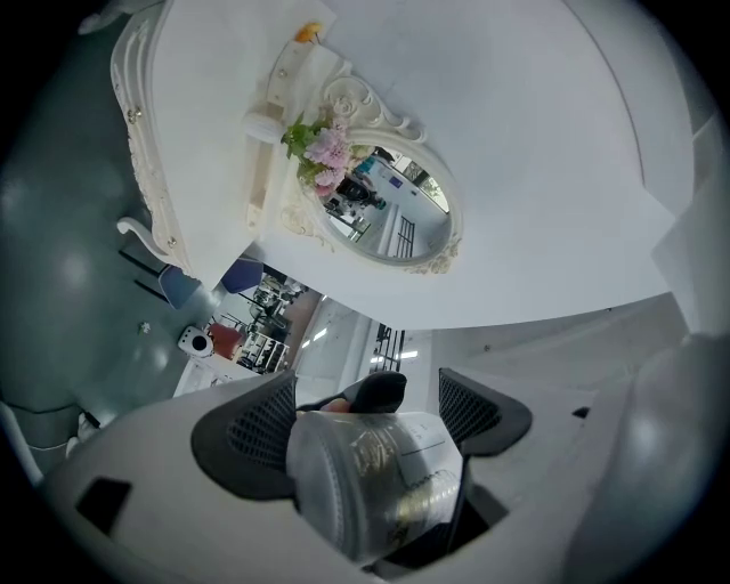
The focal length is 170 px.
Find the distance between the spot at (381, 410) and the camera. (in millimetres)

88

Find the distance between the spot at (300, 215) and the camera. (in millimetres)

677

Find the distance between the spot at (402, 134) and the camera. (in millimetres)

373

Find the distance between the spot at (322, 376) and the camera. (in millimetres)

3492

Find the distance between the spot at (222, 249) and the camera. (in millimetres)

541

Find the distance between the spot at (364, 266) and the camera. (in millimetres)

863

